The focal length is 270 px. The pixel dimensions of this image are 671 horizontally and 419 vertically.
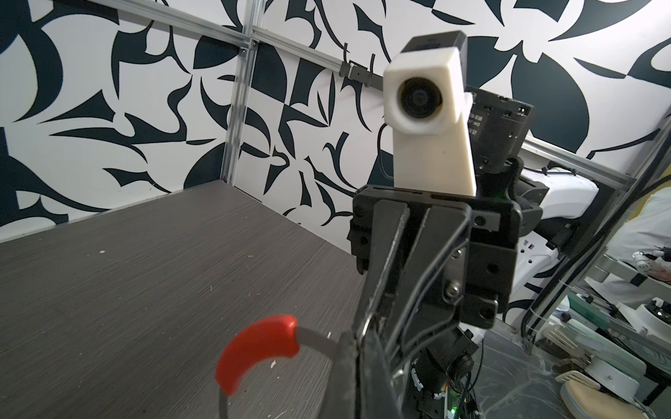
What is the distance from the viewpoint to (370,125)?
2.382ft

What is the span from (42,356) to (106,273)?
14.8 cm

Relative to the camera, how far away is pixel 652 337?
0.844m

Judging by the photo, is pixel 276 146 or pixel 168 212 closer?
pixel 168 212

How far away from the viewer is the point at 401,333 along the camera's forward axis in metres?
0.105

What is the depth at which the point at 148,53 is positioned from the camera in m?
0.601

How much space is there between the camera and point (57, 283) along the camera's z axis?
0.475 m

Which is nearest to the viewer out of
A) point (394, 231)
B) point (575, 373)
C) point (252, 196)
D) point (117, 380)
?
point (394, 231)

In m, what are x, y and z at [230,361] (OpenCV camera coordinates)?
(-0.050, 0.068, 0.137)

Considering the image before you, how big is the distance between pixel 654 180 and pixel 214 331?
88.2cm

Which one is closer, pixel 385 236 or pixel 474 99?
pixel 385 236

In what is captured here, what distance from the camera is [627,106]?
1.631 ft

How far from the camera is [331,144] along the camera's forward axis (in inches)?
31.13

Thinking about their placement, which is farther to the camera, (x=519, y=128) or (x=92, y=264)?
(x=92, y=264)

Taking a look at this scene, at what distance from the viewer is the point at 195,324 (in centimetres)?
48.1

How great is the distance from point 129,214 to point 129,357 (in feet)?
1.179

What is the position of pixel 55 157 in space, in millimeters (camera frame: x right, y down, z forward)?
(-530, -94, 548)

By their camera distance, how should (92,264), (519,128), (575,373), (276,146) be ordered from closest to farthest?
(519,128)
(92,264)
(575,373)
(276,146)

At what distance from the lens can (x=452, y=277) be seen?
0.141 meters

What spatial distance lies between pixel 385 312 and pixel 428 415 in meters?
0.464

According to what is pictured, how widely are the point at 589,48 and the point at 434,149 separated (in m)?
0.656

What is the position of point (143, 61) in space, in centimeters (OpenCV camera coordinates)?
(-41.4, -30.3, 60.0)

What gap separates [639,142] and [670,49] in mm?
168
